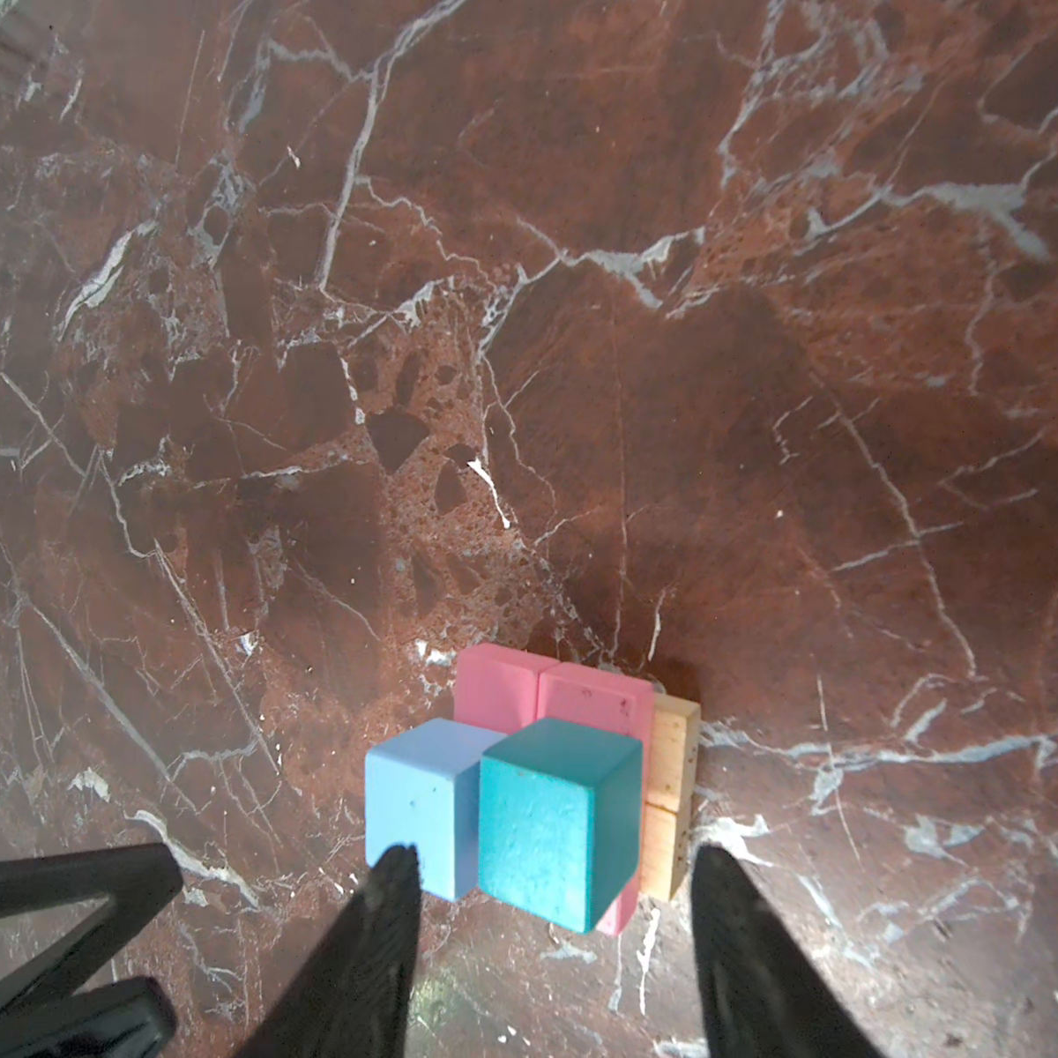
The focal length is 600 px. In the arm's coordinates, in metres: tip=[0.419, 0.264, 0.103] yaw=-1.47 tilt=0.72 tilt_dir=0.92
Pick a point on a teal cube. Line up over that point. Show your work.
Teal cube: pixel (557, 816)
Spot straight below the gripper: (699, 731)
Error right in the image: about -0.014 m
Error up in the image: about -0.006 m
Image right, in the arm's axes = (cos(yaw), sin(yaw)) = (cos(-1.47), sin(-1.47)) = (0.101, -0.995)
Image up, in the arm's axes = (-sin(yaw), cos(yaw)) = (0.995, 0.101)
Move = error right * image right + error up * image up = -0.014 * (0.101, -0.995) + (-0.006) * (0.995, 0.101) = (-0.007, 0.013) m
Target = tip + move = (0.419, 0.264) + (-0.007, 0.013) = (0.412, 0.277) m
Distance to move = sqrt((-0.007)^2 + 0.013^2) = 0.015 m
Lined up before the move (within 0.02 m)? 0.015 < 0.02, so yes
